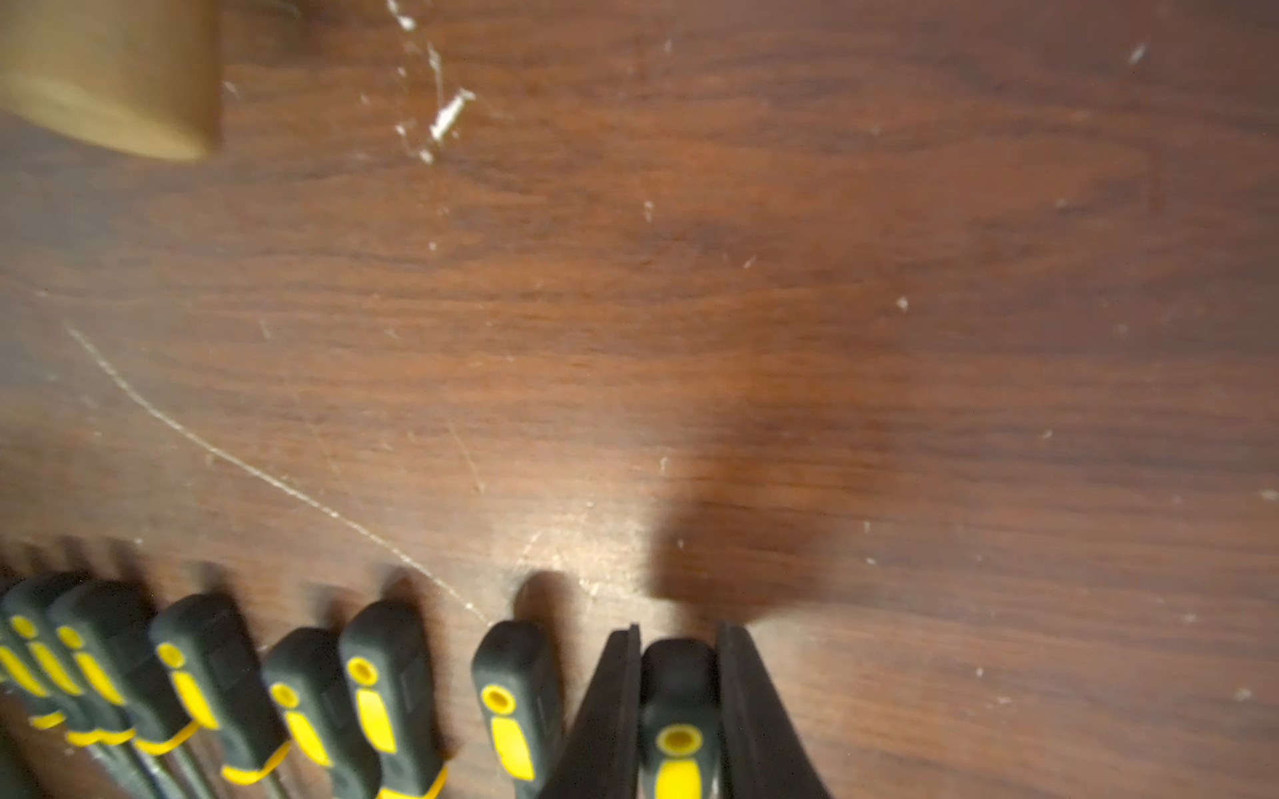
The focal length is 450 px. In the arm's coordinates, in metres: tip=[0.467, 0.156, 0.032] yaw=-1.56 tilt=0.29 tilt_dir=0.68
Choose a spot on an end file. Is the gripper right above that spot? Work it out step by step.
End file: at (678, 728)
Where the gripper would land: (679, 662)
Error right in the picture ≈ 0.002 m
Error up in the picture ≈ 0.004 m
Picture right, in the arm's axes = (cos(yaw), sin(yaw)) = (cos(-1.56), sin(-1.56)) = (0.011, -1.000)
Picture up, in the arm's axes = (-sin(yaw), cos(yaw)) = (1.000, 0.011)
Move = error right × picture right + error up × picture up = 0.002 × (0.011, -1.000) + 0.004 × (1.000, 0.011) = (0.004, -0.002) m
New position = tip + move = (0.467, 0.156) + (0.004, -0.002) = (0.471, 0.154) m
Distance to move = √(0.004² + (-0.002)²) = 0.004 m
Lined up (within 0.02 m)? 0.004 < 0.02, so yes
